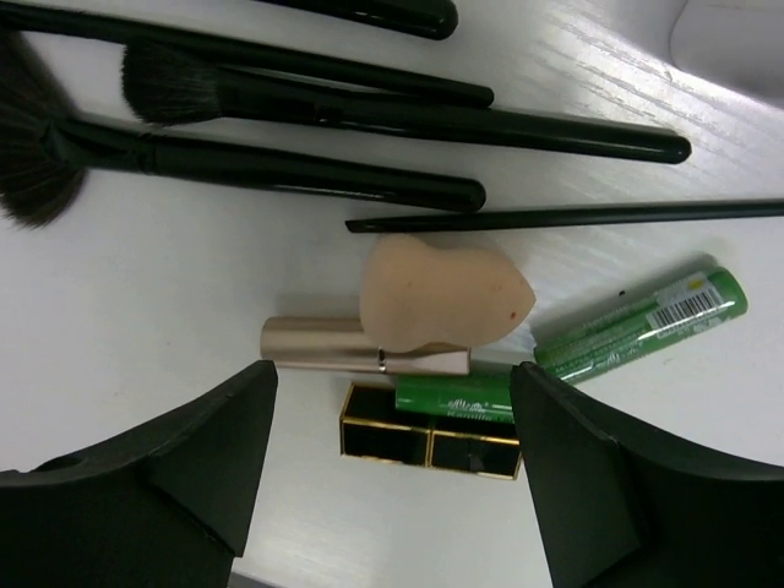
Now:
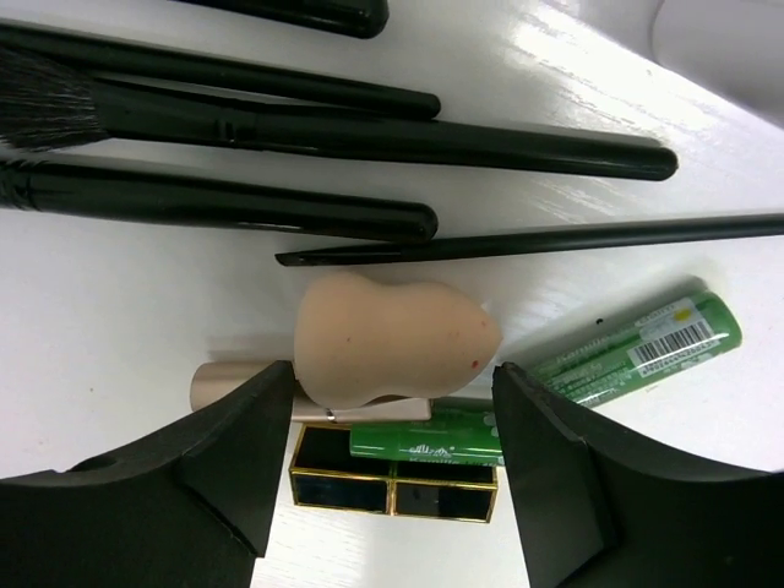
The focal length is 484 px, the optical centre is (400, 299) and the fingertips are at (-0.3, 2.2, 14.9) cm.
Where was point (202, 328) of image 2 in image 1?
[275, 284]
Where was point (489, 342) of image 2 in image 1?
[525, 298]
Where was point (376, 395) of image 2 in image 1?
[426, 341]
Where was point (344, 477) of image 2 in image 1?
[388, 427]
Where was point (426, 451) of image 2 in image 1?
[463, 405]
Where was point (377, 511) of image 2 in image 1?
[415, 463]
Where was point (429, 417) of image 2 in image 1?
[467, 372]
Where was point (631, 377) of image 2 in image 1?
[649, 339]
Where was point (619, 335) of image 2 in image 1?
[639, 303]
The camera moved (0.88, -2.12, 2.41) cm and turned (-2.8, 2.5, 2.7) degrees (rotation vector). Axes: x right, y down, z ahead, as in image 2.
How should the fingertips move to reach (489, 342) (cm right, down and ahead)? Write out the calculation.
Same point in image 1: (525, 298)
Lens distortion: small
Corrected for the turn = (525, 298) rotated by (2.8, -2.5, -2.7) degrees = (502, 269)
Shift in y = 269 - 342 = -73 px
Pixels from centre = 269 - 299 = -30 px
Depth = (focal length * move down - pixels from centre * move ahead) / shift = (484 * (-2.12) - (-30) * 2.41) / (-73) = (-1026.08 - (-72.3)) / (-73) = -953.78 / (-73) = 13.1 cm
Right of the camera = (x - centre x) * depth / focal length = (489 - 400) * 13.1 / 484 = 2.4 cm
Down from the camera = (y - centre y) * depth / focal length = (342 - 299) * 13.1 / 484 = 1.2 cm
Offset = (right, down, depth) - fingertips = (2.4, 1.2, 13.1) - (-0.3, 2.2, 14.9) = (2.7, -1.0, -1.8) cm
Is that point where the fingertips would close? no
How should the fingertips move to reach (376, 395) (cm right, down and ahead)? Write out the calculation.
Same point in image 1: (426, 341)
Lens distortion: small
Corrected for the turn = (426, 341) rotated by (2.8, -2.5, -2.7) degrees = (406, 316)
Shift in y = 316 - 395 = -79 px
Pixels from centre = 316 - 299 = 17 px
Depth = (focal length * move down - pixels from centre * move ahead) / shift = (484 * (-2.12) - 17 * 2.41) / (-79) = (-1026.08 - 40.97) / (-79) = -1067.05 / (-79) = 13.5 cm
Right of the camera = (x - centre x) * depth / focal length = (376 - 400) * 13.5 / 484 = -0.7 cm
Down from the camera = (y - centre y) * depth / focal length = (395 - 299) * 13.5 / 484 = 2.7 cm
Offset = (right, down, depth) - fingertips = (-0.7, 2.7, 13.5) - (-0.3, 2.2, 14.9) = (-0.4, 0.5, -1.4) cm
Is that point where the fingertips would close? yes
